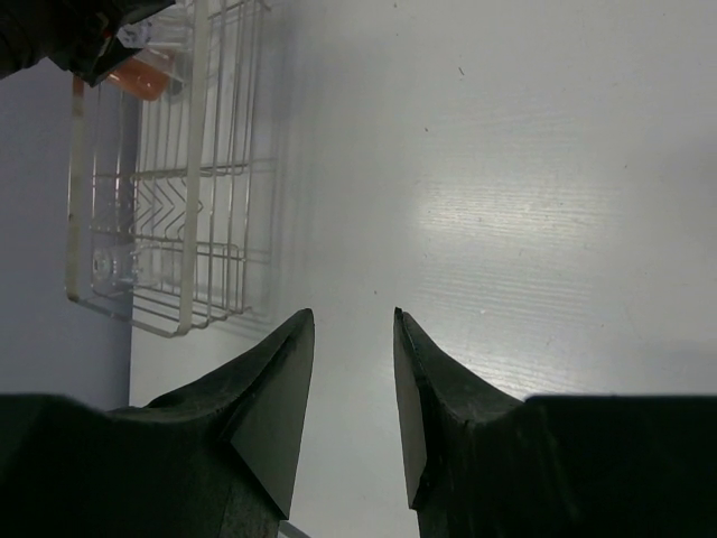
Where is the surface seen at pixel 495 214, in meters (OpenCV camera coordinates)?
(0.102, -0.041, 0.350)

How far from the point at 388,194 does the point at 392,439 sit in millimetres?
230

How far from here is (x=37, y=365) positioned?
0.660m

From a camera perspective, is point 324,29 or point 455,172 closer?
point 455,172

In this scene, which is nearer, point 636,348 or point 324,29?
point 636,348

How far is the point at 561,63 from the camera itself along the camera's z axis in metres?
0.319

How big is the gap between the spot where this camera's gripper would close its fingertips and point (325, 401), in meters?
0.339

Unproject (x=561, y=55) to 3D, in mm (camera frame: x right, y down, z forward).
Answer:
(143, -155, 319)

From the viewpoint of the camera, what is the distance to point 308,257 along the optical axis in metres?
0.477

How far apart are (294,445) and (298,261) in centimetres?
37.7

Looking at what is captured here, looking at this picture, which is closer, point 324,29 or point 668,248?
point 668,248

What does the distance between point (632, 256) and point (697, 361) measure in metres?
0.075

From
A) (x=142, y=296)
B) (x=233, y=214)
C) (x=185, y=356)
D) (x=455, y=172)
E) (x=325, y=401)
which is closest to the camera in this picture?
(x=455, y=172)

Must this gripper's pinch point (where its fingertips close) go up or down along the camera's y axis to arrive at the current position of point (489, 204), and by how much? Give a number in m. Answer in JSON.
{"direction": "up", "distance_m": 0.068}

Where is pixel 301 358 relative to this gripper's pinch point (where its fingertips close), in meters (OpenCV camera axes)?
(-0.014, 0.009, -0.018)

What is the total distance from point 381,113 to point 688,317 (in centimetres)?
29.7

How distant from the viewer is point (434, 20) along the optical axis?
0.384 metres

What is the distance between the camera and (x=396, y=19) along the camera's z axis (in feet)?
1.339

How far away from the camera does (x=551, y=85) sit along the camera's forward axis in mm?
324

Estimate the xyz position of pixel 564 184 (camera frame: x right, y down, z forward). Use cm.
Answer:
(14.3, -6.0, 31.9)

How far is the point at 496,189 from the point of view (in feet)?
1.148

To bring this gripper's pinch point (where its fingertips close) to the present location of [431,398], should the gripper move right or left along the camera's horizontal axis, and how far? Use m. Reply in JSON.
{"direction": "right", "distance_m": 0.017}

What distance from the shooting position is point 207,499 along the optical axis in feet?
0.204

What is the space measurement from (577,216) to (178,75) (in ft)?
1.821

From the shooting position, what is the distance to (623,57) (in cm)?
29.5

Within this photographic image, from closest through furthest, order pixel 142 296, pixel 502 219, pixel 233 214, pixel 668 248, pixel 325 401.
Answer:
pixel 668 248 < pixel 502 219 < pixel 325 401 < pixel 233 214 < pixel 142 296

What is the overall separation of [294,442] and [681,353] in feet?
0.889
